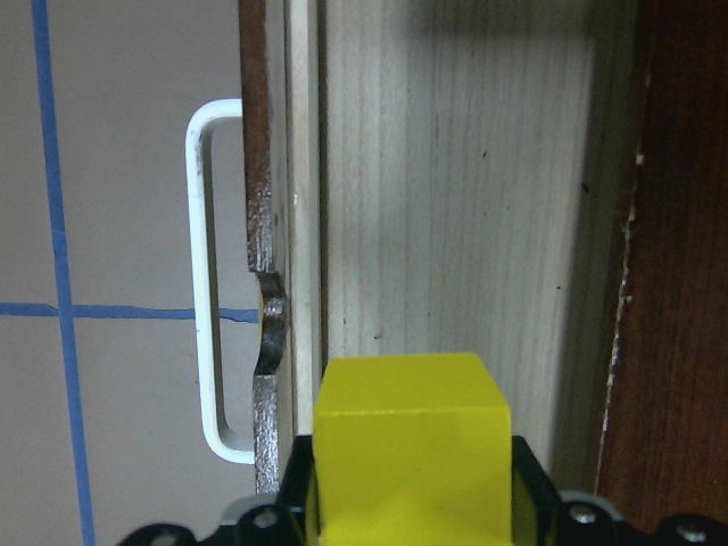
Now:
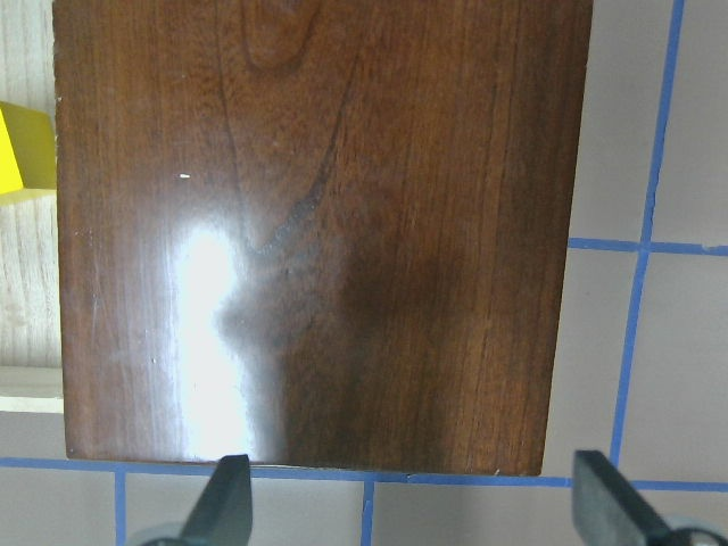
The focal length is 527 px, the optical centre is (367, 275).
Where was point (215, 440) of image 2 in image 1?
out of view
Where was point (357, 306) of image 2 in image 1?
out of view
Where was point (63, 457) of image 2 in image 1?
out of view
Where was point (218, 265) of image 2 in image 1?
out of view
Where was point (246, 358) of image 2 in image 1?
out of view
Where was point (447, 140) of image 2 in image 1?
out of view
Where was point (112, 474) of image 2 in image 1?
out of view
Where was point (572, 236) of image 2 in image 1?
out of view
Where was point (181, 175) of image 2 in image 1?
out of view
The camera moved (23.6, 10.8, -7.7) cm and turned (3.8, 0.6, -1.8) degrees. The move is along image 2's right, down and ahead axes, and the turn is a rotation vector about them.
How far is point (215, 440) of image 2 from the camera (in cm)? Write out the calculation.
Match in image 1: out of view, so can't triangulate
Estimated depth ≈ 28.4 cm
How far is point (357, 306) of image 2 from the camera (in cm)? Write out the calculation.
Match in image 1: out of view, so can't triangulate
Estimated depth ≈ 27.6 cm
